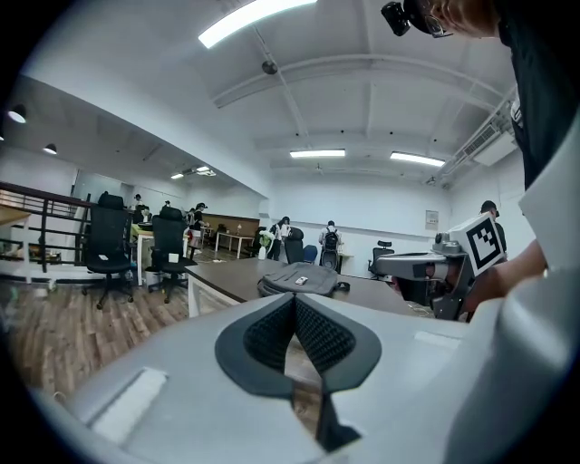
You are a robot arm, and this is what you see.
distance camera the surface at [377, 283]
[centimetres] 92.3 centimetres.
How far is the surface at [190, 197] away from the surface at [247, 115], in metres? 4.681 metres.
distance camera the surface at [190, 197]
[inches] 205.9 inches.
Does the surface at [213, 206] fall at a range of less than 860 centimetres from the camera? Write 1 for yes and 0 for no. 1
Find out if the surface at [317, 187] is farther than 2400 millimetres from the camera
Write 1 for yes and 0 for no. 1
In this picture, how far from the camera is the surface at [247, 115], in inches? 94.6 inches.
